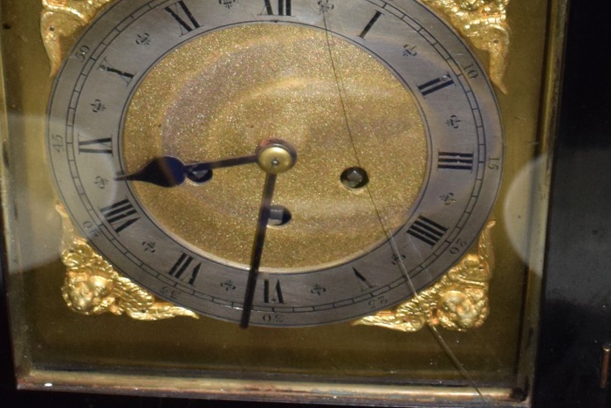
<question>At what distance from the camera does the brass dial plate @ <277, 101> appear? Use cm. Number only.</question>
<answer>100.0</answer>
